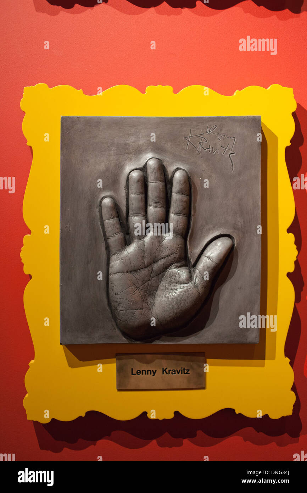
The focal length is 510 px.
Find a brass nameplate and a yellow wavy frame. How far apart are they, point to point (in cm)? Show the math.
Brass nameplate: pixel (160, 371), depth ≈ 56.4 cm
Yellow wavy frame: pixel (40, 259), depth ≈ 56.5 cm
Difference across the image ≈ 18.4 cm
Depth difference = 56.5 − 56.4 = 0.1 cm
Total distance = √(difference across the image² + depth difference²) = √(18.4² + 0.1²) = 18.4 cm
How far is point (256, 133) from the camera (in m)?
0.547
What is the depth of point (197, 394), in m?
0.569
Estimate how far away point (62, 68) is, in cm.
57.4
